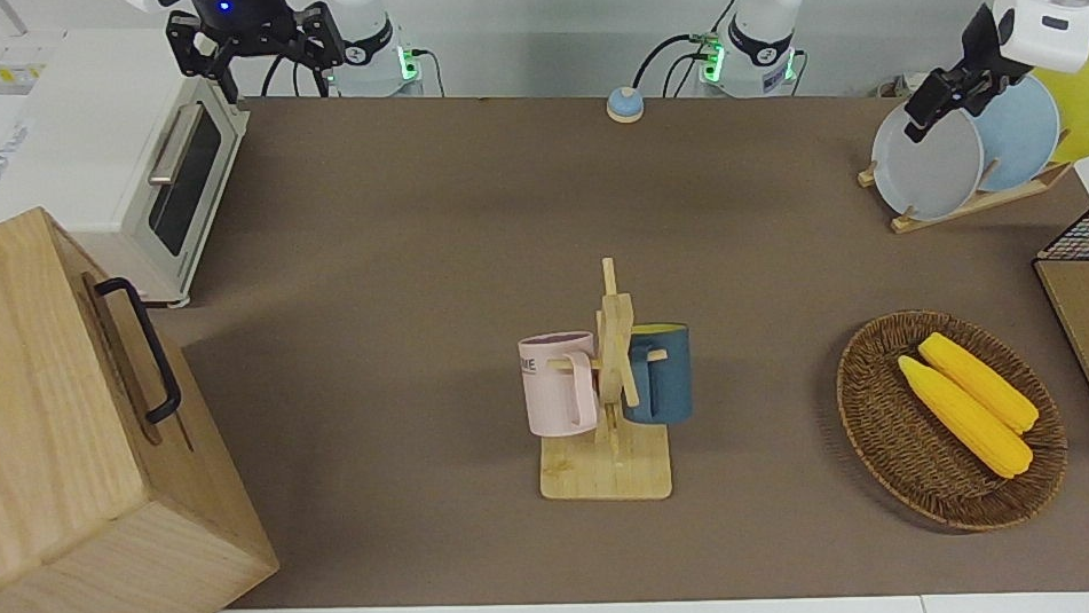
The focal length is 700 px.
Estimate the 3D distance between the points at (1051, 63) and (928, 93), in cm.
12.3
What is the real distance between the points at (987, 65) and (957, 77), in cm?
2.8
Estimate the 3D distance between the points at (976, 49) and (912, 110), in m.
0.083
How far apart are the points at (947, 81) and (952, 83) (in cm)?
0.4
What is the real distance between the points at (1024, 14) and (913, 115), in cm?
15.2
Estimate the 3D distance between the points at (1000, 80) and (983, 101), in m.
0.072
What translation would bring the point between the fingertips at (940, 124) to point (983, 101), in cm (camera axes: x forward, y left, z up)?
-1.0, -4.3, 2.4
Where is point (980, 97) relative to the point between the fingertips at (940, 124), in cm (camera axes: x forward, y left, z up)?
-1.0, -4.0, 2.8
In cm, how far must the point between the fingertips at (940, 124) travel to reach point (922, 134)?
5.3
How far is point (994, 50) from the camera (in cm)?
67.2
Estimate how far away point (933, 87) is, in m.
0.711
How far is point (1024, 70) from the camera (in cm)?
68.2
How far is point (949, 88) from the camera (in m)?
0.697
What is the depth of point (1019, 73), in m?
0.685
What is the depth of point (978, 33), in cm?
68.1
